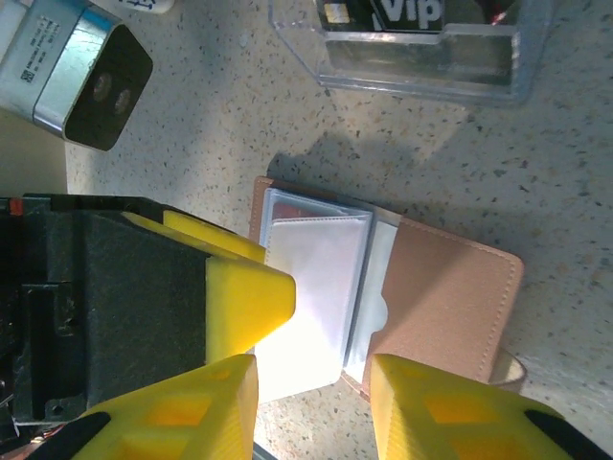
closest between the box @ (x=522, y=49) and the point at (x=529, y=89) ... The box @ (x=522, y=49).
distance the box @ (x=522, y=49) to the point at (x=330, y=279) ... 12.9 centimeters.
measured depth of the point at (x=442, y=211) ... 17.8 centimeters.
real distance the point at (x=295, y=146) to the point at (x=246, y=80) ... 5.6 centimeters.
depth to the point at (x=50, y=110) ... 11.8 centimeters.
the point at (x=295, y=146) distance from viewpoint ... 22.1 centimeters.
depth at the point at (x=354, y=348) ... 20.3 centimeters.
